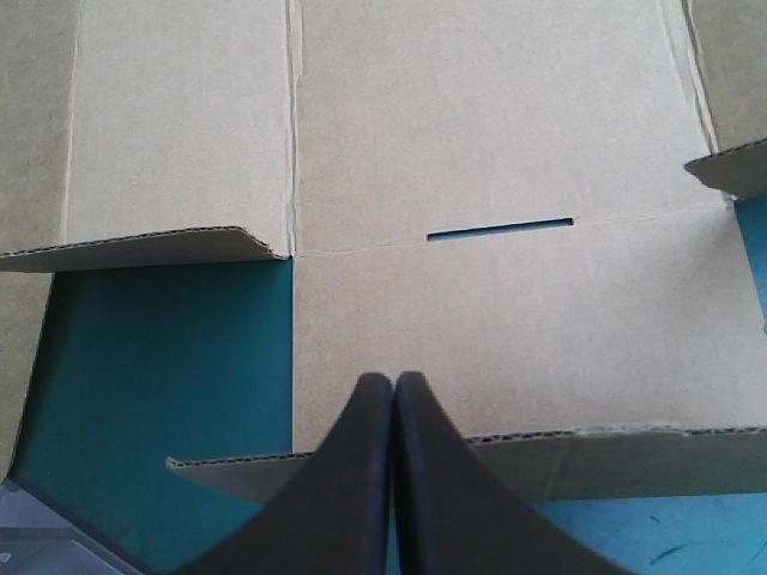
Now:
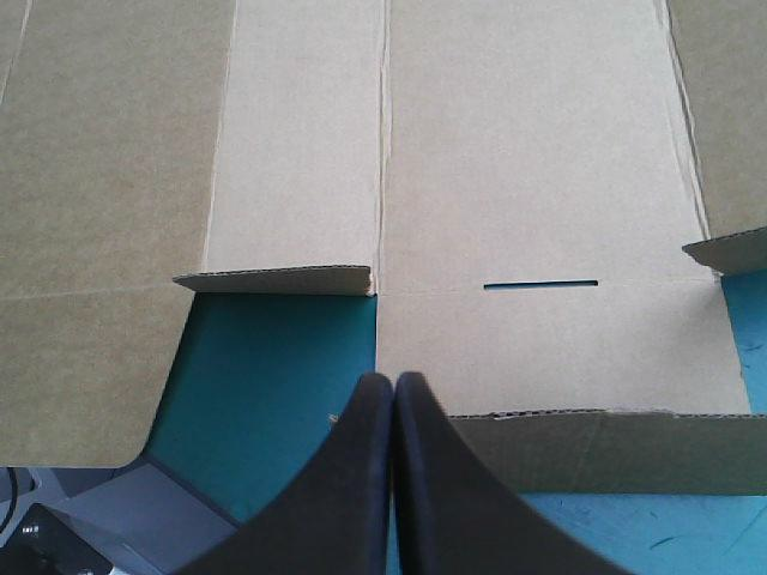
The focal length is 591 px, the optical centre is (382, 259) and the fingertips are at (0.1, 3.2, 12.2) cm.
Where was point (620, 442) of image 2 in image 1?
[602, 462]
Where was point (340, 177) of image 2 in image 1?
[239, 107]
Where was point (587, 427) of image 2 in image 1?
[550, 451]
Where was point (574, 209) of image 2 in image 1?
[540, 126]
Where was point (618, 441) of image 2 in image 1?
[600, 461]
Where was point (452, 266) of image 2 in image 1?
[386, 213]
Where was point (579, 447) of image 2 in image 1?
[544, 469]
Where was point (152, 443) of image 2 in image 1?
[21, 463]
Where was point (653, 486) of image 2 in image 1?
[654, 492]
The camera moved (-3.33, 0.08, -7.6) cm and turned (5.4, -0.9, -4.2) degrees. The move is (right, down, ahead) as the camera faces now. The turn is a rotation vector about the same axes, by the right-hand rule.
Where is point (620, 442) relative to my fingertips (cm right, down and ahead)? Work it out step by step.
Same point in image 1: (602, 462)
Lens distortion: small
With the camera's turn undone = (602, 462) rotated by (-5.4, 0.9, 4.2) degrees = (603, 545)
Disparity in y = 545 - 442 = 103 px
Pixels from centre = 545 - 259 = 286 px
Depth = (focal length · move down - pixels from centre · move ahead) / disparity = (591 · 0.08 - 286 · (-7.6)) / 103 = (47.28 - (-2173.6)) / 103 = 2220.88 / 103 = 21.6 cm
Right of the camera = (x - centre x) · depth / focal length = (620 - 382) · 21.6 / 591 = 8.7 cm
Down from the camera = (y - centre y) · depth / focal length = (442 - 259) · 21.6 / 591 = 6.7 cm
From the fingertips = (right, down, depth) - fingertips = (8.7, 6.7, 21.6) - (0.1, 3.2, 12.2) = (8.6, 3.5, 9.4) cm
Would closing now pinch that exact spot? no
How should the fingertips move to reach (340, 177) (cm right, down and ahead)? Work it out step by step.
Same point in image 1: (239, 107)
Lens distortion: small
With the camera's turn undone = (239, 107) rotated by (-5.4, 0.9, 4.2) degrees = (261, 156)
Disparity in x = 261 - 340 = -79 px
Pixels from centre = 261 - 382 = -121 px
Depth = (focal length · move right - pixels from centre · move ahead) / disparity = (591 · (-3.33) - (-121) · (-7.6)) / (-79) = (-1968.03 - 919.6) / (-79) = -2887.63 / (-79) = 36.6 cm
Right of the camera = (x - centre x) · depth / focal length = (340 - 382) · 36.6 / 591 = -2.6 cm
Down from the camera = (y - centre y) · depth / focal length = (177 - 259) · 36.6 / 591 = -5.1 cm
From the fingertips = (right, down, depth) - fingertips = (-2.6, -5.1, 36.6) - (0.1, 3.2, 12.2) = (-2.7, -8.3, 24.4) cm
Would closing now pinch that exact spot? no
